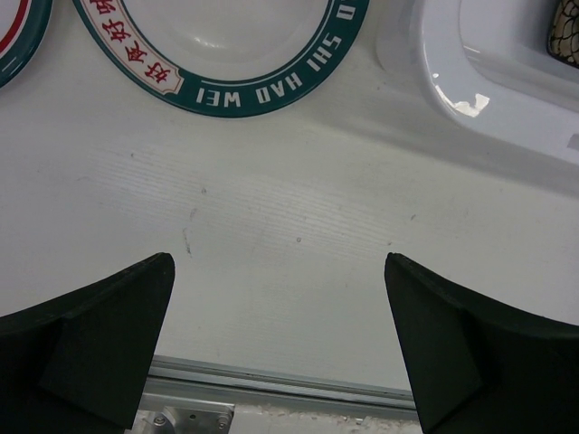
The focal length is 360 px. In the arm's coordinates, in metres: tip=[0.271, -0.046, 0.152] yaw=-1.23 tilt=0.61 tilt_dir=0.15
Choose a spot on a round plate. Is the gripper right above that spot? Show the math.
Round plate: at (215, 58)
Going straight down, the gripper lands at: (261, 189)
Error right in the image ≈ -0.031 m
Error up in the image ≈ 0.099 m
Image right, in the arm's axes = (cos(yaw), sin(yaw)) = (cos(-1.23), sin(-1.23)) = (0.334, -0.942)
Image up, in the arm's axes = (-sin(yaw), cos(yaw)) = (0.942, 0.334)
Move = error right · image right + error up · image up = -0.031 · (0.334, -0.942) + 0.099 · (0.942, 0.334) = (0.083, 0.062) m
New position = tip + move = (0.271, -0.046) + (0.083, 0.062) = (0.354, 0.016) m
Distance to move = √(0.083² + 0.062²) = 0.104 m
Lined up (within 0.02 m)? 0.104 ≥ 0.02, so no
